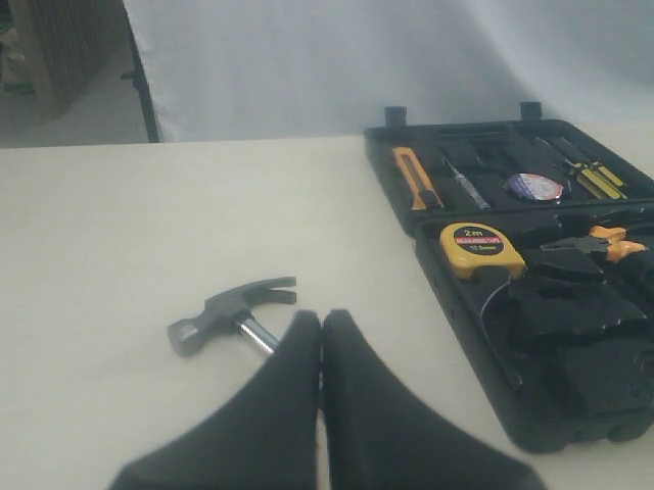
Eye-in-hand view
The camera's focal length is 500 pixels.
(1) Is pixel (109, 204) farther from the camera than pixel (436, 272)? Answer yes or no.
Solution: Yes
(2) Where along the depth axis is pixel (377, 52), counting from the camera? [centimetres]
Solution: About 65.8 cm
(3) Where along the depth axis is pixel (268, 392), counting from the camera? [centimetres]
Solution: About 7.9 cm
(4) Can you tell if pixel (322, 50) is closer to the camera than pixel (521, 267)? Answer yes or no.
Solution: No
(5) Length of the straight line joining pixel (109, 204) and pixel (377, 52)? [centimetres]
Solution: About 38.0 cm
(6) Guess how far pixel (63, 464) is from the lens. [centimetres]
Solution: About 29.4 cm
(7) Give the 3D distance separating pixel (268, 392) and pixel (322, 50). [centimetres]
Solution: About 62.4 cm
